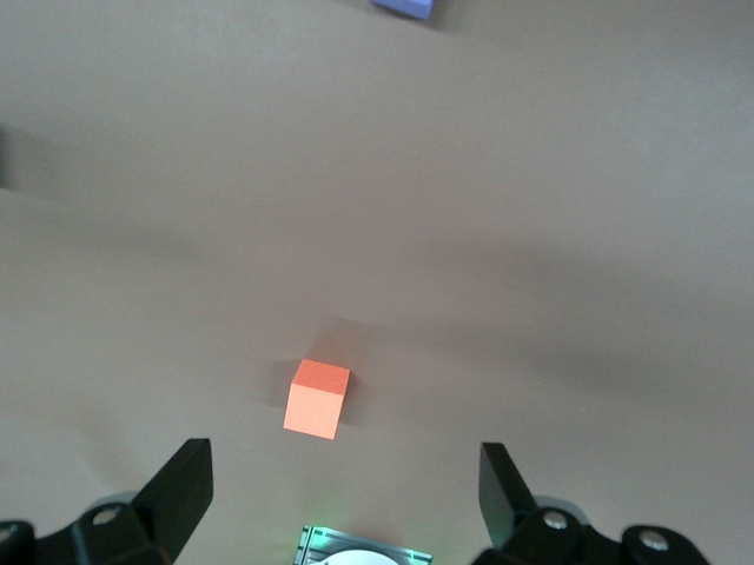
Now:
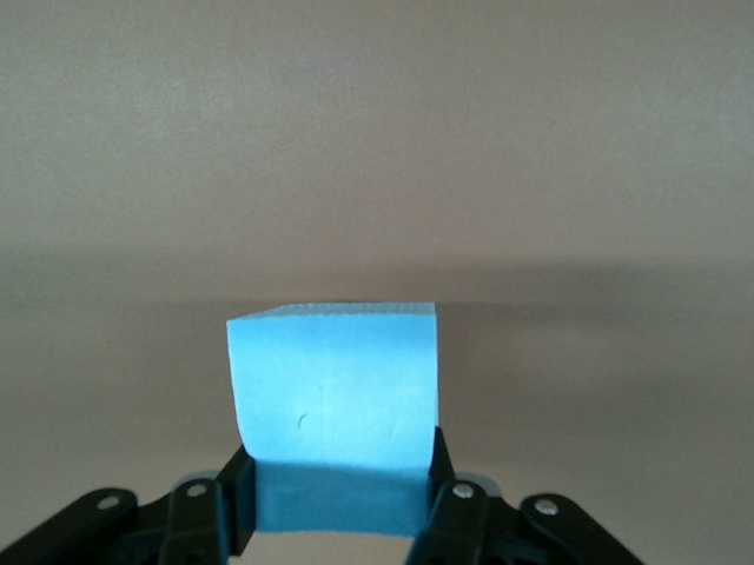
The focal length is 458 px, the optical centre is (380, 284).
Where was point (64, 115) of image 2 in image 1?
[273, 73]
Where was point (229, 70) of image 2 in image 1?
[352, 70]
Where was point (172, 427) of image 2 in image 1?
[287, 228]
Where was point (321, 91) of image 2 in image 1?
[390, 90]
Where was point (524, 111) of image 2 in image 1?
[476, 119]
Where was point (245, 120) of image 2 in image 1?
[354, 95]
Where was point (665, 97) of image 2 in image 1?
[537, 127]
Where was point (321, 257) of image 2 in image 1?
[373, 164]
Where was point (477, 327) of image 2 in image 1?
[435, 211]
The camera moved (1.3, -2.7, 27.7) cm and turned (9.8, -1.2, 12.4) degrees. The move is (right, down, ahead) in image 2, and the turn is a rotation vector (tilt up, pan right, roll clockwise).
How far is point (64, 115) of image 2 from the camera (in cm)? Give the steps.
In image 1: (273, 73)
Lens distortion: small
With the camera's turn undone = (273, 73) rotated by (-9.8, 1.2, -12.4) degrees = (257, 187)
Disparity in x = 257 - 64 = 193 px
Pixels from centre = 257 - 380 = -123 px
Depth = (focal length * move right - pixels from centre * move ahead) / disparity = (458 * 1.3 - (-123) * 27.7) / 193 = (595.4 - (-3407.1)) / 193 = 4002.5 / 193 = 20.7 cm
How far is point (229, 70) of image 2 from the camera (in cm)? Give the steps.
In image 1: (352, 70)
Lens distortion: small
With the camera's turn undone = (352, 70) rotated by (-9.8, 1.2, -12.4) degrees = (329, 168)
Disparity in x = 329 - 229 = 100 px
Pixels from centre = 329 - 380 = -51 px
Depth = (focal length * move right - pixels from centre * move ahead) / disparity = (458 * 1.3 - (-51) * 27.7) / 100 = (595.4 - (-1412.7)) / 100 = 2008.1 / 100 = 20.1 cm
